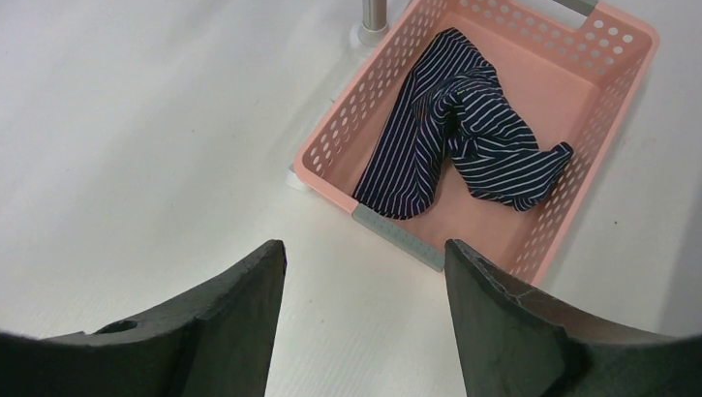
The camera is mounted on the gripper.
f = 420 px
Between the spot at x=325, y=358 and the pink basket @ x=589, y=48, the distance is 39.5 cm.
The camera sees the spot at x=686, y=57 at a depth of 45.0 cm.
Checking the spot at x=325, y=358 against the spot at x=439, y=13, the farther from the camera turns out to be the spot at x=439, y=13.
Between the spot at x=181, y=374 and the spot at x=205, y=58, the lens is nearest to the spot at x=181, y=374.
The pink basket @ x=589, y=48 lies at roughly 41.1 cm from the camera.
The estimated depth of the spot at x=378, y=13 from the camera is 39.9 cm.
